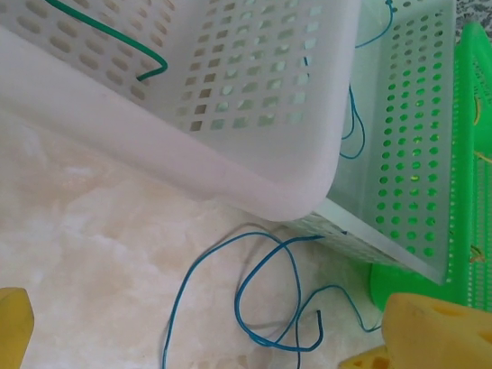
Is it the white basket seen at (240, 125) or the green basket seen at (466, 241) that's closer to the gripper fingers? -> The white basket.
